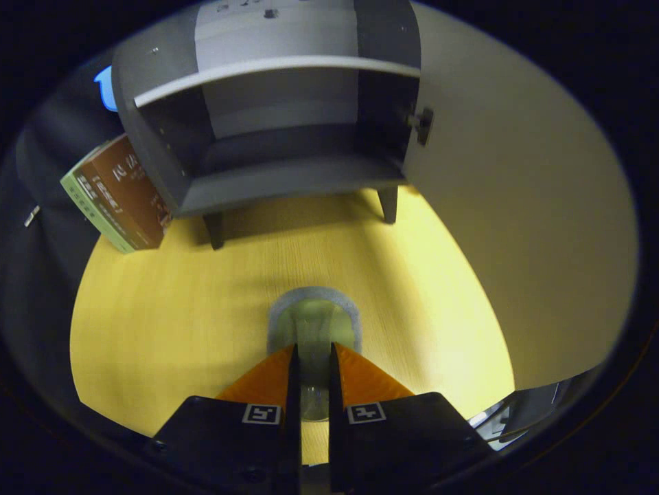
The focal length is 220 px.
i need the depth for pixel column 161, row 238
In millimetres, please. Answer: Roughly 337 millimetres
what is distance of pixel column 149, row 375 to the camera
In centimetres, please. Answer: Roughly 18.1 centimetres
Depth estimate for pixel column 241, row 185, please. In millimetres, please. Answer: Roughly 265 millimetres
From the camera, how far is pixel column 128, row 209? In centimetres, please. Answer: Roughly 24.7 centimetres
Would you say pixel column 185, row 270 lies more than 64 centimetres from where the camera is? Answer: No
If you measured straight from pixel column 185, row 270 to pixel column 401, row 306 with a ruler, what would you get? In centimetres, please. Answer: Roughly 32.0 centimetres
